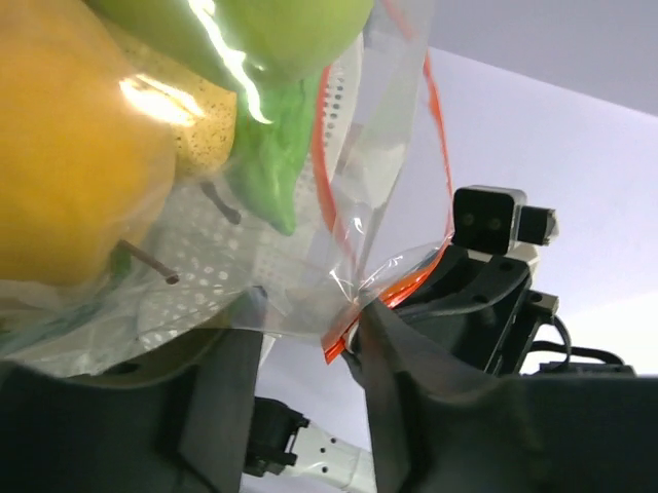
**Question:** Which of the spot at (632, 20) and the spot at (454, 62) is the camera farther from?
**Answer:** the spot at (454, 62)

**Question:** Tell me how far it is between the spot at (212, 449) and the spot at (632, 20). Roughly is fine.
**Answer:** approximately 834 mm

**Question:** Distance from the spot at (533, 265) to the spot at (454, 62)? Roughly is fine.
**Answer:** approximately 727 mm

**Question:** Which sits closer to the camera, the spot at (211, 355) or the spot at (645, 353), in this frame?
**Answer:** the spot at (211, 355)

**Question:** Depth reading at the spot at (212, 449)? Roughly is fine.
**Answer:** approximately 80 mm

